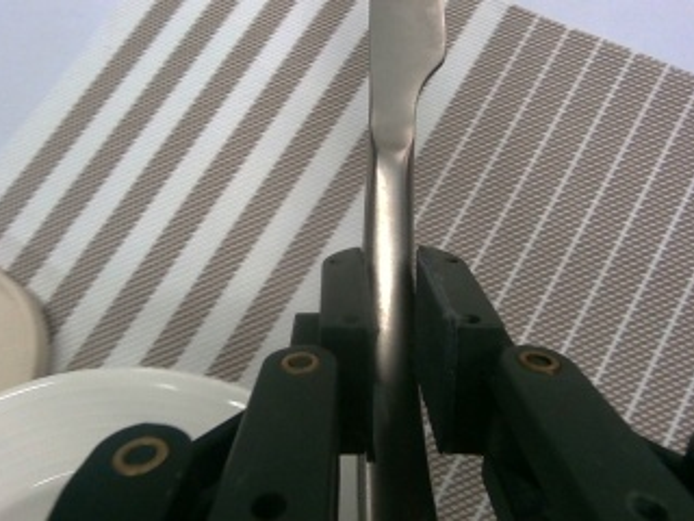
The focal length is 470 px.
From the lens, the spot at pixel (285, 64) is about 7 inches away.
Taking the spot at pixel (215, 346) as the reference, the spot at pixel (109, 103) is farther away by 1 inch.
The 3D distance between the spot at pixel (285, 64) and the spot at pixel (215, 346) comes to 4 inches.
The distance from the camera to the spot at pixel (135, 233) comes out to 7 inches.
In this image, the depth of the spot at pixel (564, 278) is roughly 6 inches.
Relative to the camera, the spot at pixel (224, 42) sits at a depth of 8 inches.
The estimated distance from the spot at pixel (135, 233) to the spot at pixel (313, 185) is 3 inches.
